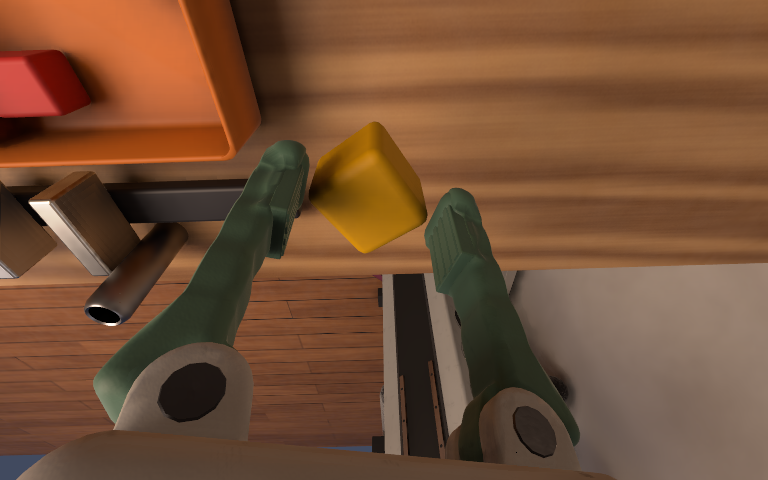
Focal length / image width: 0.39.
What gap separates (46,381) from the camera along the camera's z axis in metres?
1.978

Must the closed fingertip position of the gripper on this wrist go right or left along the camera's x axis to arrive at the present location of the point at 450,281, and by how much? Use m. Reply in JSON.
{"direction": "right", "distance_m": 0.029}

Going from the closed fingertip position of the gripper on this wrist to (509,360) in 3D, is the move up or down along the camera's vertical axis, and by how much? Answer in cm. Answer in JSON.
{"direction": "down", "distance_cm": 4.8}

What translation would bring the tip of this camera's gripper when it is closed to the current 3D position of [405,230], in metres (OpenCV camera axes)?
(0.015, 0.014, 0.005)

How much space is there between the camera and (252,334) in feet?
5.538

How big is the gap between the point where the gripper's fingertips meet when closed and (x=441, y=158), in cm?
15.1

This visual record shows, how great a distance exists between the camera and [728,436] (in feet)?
1.734

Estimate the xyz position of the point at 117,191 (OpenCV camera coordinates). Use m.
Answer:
(-0.222, -0.040, 0.263)

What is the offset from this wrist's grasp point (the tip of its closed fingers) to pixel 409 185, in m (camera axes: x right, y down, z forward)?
(0.016, -0.005, -0.003)

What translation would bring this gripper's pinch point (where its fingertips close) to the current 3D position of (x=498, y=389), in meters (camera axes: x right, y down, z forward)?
(0.033, 0.054, -0.058)

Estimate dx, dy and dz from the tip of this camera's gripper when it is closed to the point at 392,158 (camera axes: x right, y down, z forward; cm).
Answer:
(0.9, -1.5, -0.7)

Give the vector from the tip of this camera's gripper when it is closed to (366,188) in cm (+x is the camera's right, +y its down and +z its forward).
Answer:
(-0.2, -0.2, -1.0)

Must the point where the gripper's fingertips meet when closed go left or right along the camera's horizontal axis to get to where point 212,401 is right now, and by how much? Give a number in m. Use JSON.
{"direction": "left", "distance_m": 0.022}

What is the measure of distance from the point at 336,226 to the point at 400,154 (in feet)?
0.147

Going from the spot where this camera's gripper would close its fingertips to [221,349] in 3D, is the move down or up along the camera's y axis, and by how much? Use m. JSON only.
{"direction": "down", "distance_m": 0.038}

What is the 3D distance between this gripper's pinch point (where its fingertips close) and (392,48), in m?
0.138

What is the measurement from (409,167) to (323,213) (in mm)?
47

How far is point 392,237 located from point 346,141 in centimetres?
4.9

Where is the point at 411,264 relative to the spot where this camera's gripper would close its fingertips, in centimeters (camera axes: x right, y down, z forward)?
(3.5, 4.5, 21.0)

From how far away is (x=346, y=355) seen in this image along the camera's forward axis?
1834 mm
